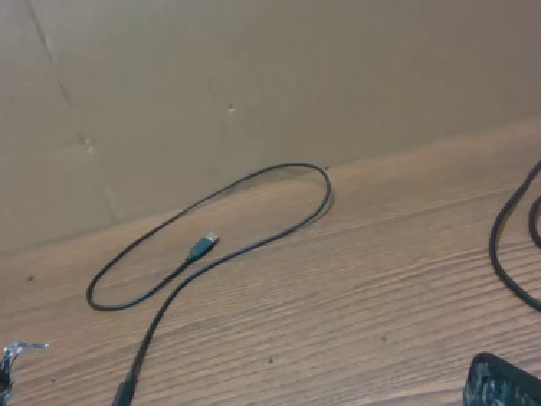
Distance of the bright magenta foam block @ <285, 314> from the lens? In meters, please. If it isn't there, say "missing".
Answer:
missing
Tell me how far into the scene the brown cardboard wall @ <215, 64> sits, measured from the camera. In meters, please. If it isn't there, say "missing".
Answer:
0.572 metres
